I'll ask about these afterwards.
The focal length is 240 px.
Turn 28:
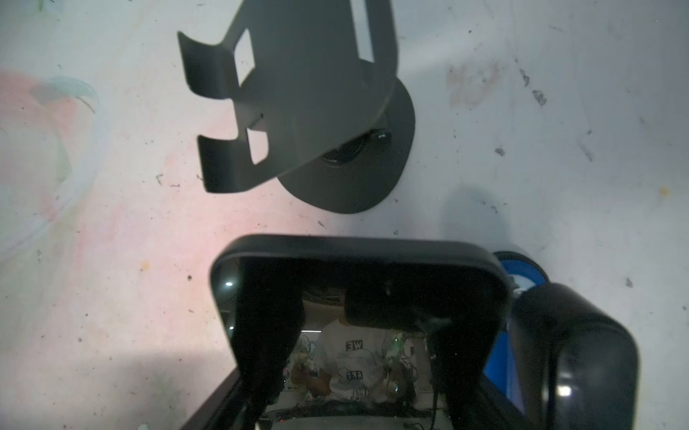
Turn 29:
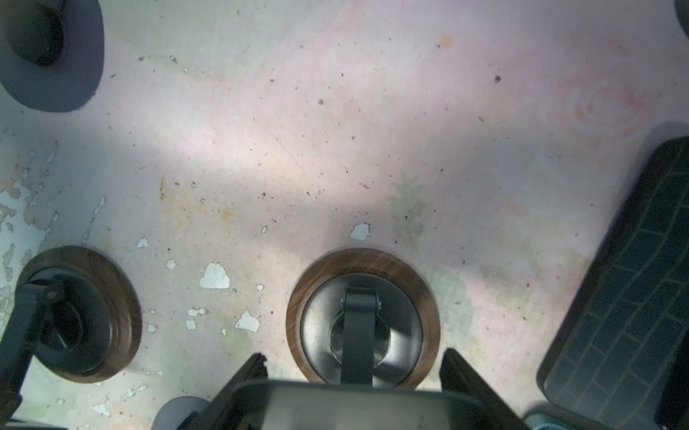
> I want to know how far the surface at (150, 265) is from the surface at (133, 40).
Roughly 13.2 cm.
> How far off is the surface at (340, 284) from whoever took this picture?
Estimated at 13.7 cm.
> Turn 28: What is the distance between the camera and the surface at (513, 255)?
Close to 12.7 cm.
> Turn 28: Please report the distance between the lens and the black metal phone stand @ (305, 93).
The depth is 6.7 cm.
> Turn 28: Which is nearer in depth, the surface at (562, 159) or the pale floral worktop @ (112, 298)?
The surface at (562, 159), by the look of it.
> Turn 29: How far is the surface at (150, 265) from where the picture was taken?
Looks like 16.4 cm.
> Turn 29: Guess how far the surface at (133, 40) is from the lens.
Looks like 14.7 cm.
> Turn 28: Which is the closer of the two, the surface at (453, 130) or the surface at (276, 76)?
The closer one is the surface at (276, 76).
